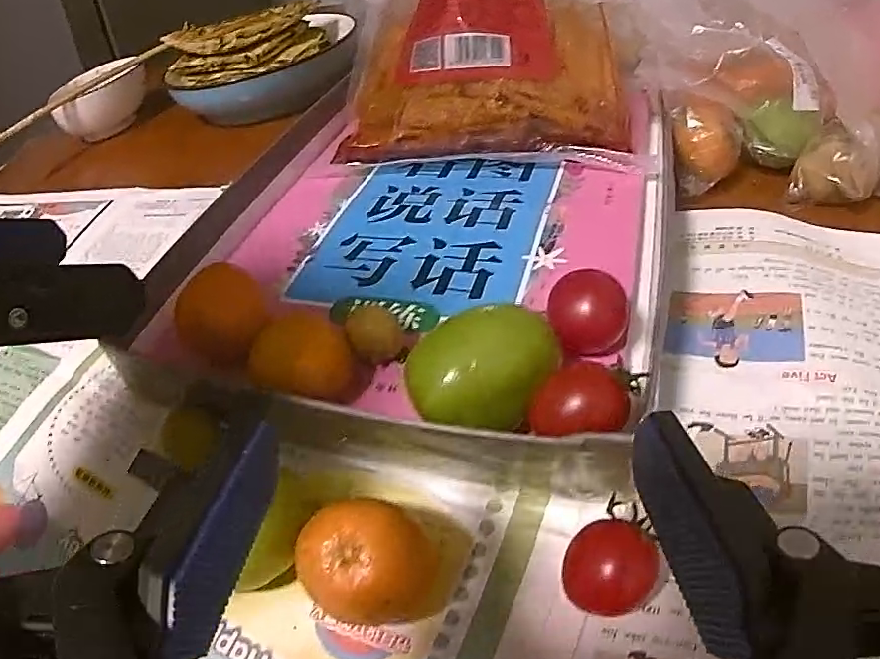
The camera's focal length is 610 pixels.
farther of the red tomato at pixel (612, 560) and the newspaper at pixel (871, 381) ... newspaper
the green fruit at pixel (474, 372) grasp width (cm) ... 4.6
